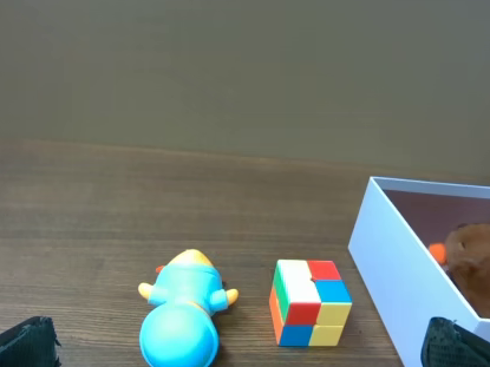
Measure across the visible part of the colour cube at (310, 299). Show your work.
Real size ≈ 6.6 cm
Endpoints: (310, 261), (310, 345)
Size in the image = 345 - 261 = 84 px
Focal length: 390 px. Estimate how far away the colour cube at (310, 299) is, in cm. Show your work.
Depth = focal length * real size / size in the image = 390 * 6.6 / 84 = 30.6 cm
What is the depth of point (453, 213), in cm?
41.0
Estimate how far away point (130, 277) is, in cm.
35.1
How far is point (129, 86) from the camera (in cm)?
56.7
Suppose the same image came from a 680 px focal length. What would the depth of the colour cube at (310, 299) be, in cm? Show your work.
Depth = focal length * real size / size in the image = 680 * 6.6 / 84 = 53.4 cm
